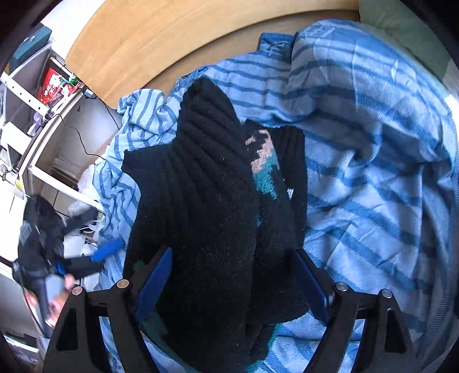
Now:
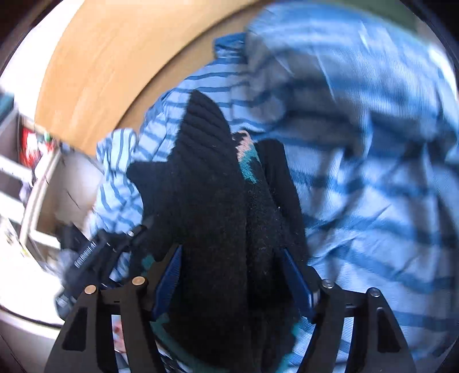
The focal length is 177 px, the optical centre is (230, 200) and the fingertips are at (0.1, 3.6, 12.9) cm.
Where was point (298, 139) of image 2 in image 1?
[318, 135]
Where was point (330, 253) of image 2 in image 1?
[328, 232]
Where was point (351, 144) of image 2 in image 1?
[361, 149]
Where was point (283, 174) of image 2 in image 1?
[300, 160]
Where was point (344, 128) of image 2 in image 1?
[358, 135]
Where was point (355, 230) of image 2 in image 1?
[353, 214]
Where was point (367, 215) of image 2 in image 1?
[365, 205]
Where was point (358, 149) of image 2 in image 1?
[366, 154]
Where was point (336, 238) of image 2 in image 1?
[336, 215]
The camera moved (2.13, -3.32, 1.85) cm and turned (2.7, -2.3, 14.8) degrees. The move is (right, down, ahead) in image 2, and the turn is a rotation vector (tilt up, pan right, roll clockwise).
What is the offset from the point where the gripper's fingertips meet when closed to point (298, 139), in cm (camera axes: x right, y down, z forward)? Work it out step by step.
In image 1: (318, 135)
Lens distortion: too large to triangulate
Estimated depth: about 17.5 cm
Right of the camera: about 7.4 cm
Down from the camera: about -6.6 cm
Offset = (right, down, depth) - fingertips = (7.4, -6.6, 17.5) - (0.1, 3.6, 12.9) = (7.3, -10.2, 4.6) cm
Would closing now pinch that exact spot? no
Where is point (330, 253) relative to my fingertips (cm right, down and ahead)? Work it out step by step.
In image 1: (328, 232)
Lens distortion: too large to triangulate
Estimated depth: about 12.6 cm
Right of the camera: about 8.4 cm
Down from the camera: about 4.4 cm
Offset = (right, down, depth) - fingertips = (8.4, 4.4, 12.6) - (0.1, 3.6, 12.9) = (8.3, 0.8, -0.3) cm
Would closing now pinch that exact spot? no
